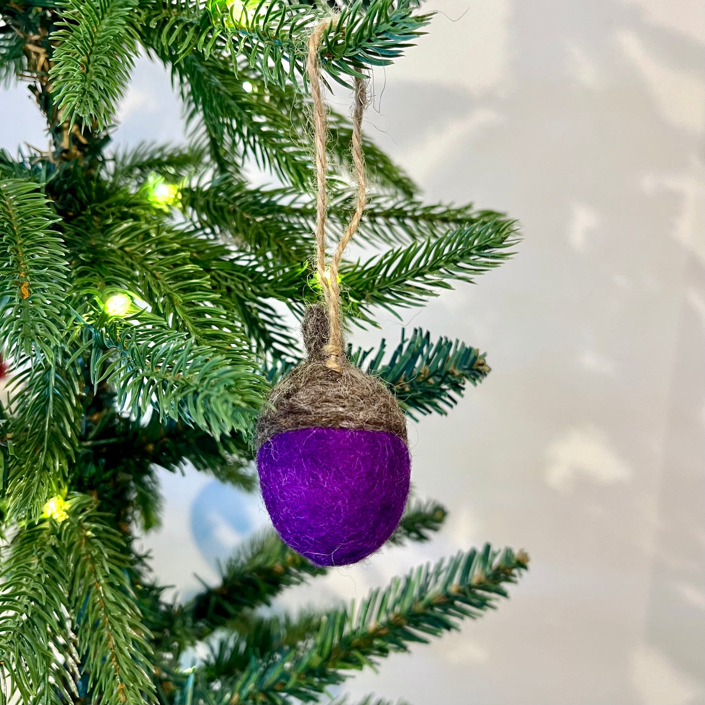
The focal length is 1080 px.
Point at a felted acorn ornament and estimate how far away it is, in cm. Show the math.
Pixel: (332, 409)
Edges: (328, 20), (336, 561)
Apparent size = √((336 - 328)² + (561 - 20)²) = 541 px
Actual size ≈ 14.8 cm
Distance from the camera = focal length × actual size / apparent size = 1080 × 14.8 / 541 = 29.5 cm
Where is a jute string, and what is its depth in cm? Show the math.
Pixel: (323, 197)
Edges: (329, 20), (337, 369)
Apparent size = √((337 - 329)² + (369 - 20)²) = 349 px
Actual size ≈ 9.5 cm
Distance from the camera = focal length × actual size / apparent size = 1080 × 9.5 / 349 = 29.4 cm
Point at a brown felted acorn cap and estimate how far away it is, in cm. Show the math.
Pixel: (327, 392)
Edges: (279, 381), (403, 413)
Apparent size = √((403 - 279)² + (413 - 381)²) = 128 px
Actual size ≈ 3.6 cm
Distance from the camera = focal length × actual size / apparent size = 1080 × 3.6 / 128 = 30.4 cm
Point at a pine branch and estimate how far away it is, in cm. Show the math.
Pixel: (378, 627)
Edges: (218, 700), (525, 556)
Apparent size = √((525 - 218)² + (700 - 556)²) = 339 px
Actual size ≈ 10.9 cm
Distance from the camera = focal length × actual size / apparent size = 1080 × 10.9 / 339 = 34.7 cm
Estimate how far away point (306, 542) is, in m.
0.297
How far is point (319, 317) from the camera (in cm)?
31.9
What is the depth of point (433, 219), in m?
0.402
